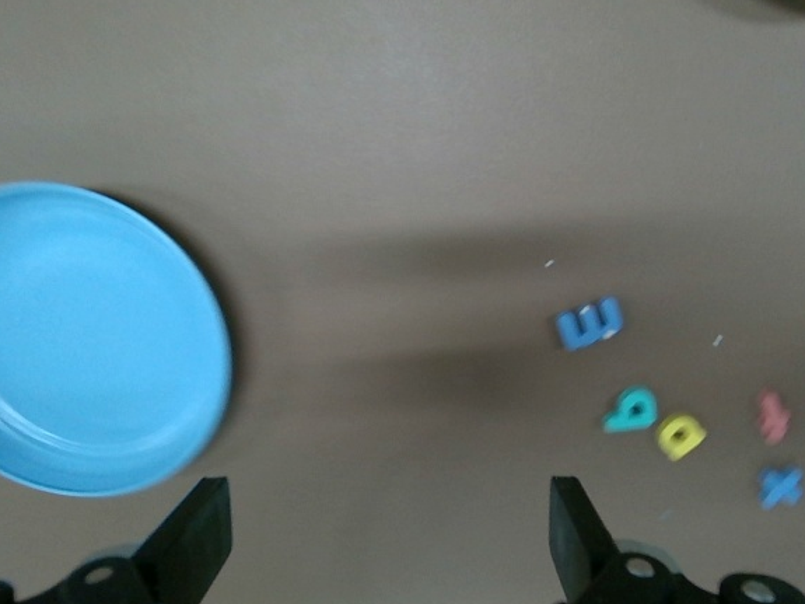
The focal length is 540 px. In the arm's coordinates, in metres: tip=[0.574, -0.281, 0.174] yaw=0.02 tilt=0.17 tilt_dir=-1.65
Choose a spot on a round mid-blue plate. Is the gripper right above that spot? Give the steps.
Round mid-blue plate: at (102, 353)
Spot straight below the gripper: (413, 308)
Offset right in the image ≈ -0.200 m
Offset up in the image ≈ -0.025 m
Image right, in the arm's axes = (cos(yaw), sin(yaw)) = (cos(0.02), sin(0.02)) = (1.000, 0.020)
Image up, in the arm's axes = (-sin(yaw), cos(yaw)) = (-0.020, 1.000)
Move = offset right * image right + offset up * image up = -0.200 * (1.000, 0.020) + (-0.025) * (-0.020, 1.000) = (-0.200, -0.029) m
New position = tip + move = (0.574, -0.281) + (-0.200, -0.029) = (0.374, -0.310) m
Distance to move = sqrt((-0.200)^2 + (-0.029)^2) = 0.202 m
Lined up (within 0.02 m)? 0.202 >= 0.02, so no
